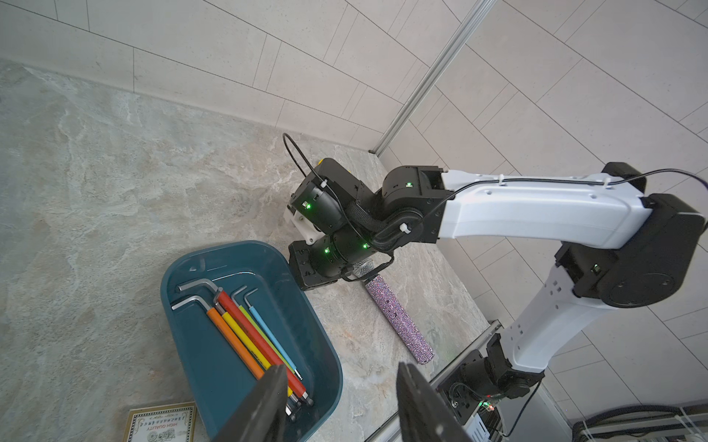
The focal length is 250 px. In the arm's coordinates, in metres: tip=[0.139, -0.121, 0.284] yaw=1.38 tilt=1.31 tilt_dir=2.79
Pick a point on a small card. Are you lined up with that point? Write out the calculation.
Small card: pixel (156, 424)
Spot straight below the gripper: below the picture
Error right in the picture ≈ -0.057 m
Error up in the picture ≈ 0.014 m
Picture right, in the arm's axes = (cos(yaw), sin(yaw)) = (cos(1.38), sin(1.38)) = (0.190, 0.982)
Picture up, in the arm's axes = (-sin(yaw), cos(yaw)) = (-0.982, 0.190)
Move = error right * picture right + error up * picture up = -0.057 * (0.190, 0.982) + 0.014 * (-0.982, 0.190) = (-0.025, -0.053) m
New position = tip + move = (0.139, -0.121) + (-0.025, -0.053) = (0.114, -0.174) m
Distance to move = sqrt((-0.025)^2 + (-0.053)^2) = 0.059 m
Lined up (within 0.02 m)? 0.059 >= 0.02, so no
